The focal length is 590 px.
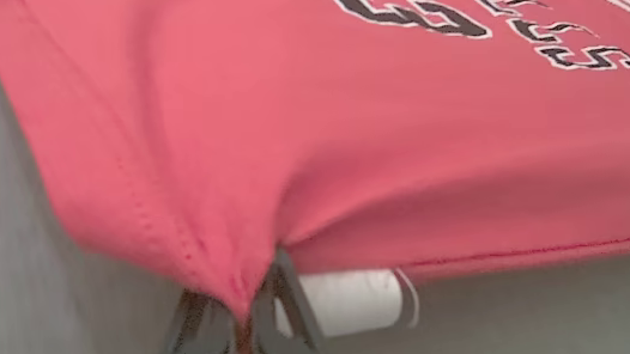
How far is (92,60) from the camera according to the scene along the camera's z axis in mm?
141

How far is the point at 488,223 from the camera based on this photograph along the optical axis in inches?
6.09

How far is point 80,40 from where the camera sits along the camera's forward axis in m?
0.147

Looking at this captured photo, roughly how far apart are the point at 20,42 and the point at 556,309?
0.176 m

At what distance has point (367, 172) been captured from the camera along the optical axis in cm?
13.9

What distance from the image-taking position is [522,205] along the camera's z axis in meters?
0.162

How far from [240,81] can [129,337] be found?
2.71 inches

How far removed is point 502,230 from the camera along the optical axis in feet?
0.514

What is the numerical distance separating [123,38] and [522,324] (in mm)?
142

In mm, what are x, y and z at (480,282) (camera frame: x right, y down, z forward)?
(51, 33, 186)

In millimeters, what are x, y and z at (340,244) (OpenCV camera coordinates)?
(5, 15, 126)

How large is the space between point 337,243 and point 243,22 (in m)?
0.082

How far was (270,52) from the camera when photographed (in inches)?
6.50

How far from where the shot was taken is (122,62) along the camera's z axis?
0.468 feet

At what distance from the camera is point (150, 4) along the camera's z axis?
0.550ft

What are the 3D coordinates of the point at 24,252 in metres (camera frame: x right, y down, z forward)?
(-0.067, 0.017, 0.128)
